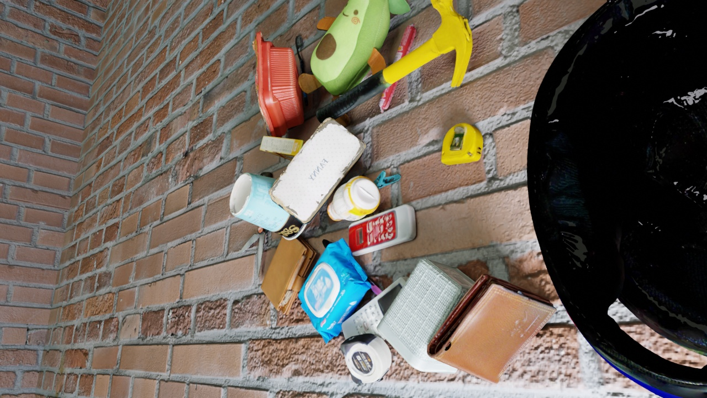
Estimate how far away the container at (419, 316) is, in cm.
63.6
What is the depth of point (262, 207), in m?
0.855
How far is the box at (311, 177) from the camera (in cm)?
84.2
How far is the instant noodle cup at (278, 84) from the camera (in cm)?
100.7
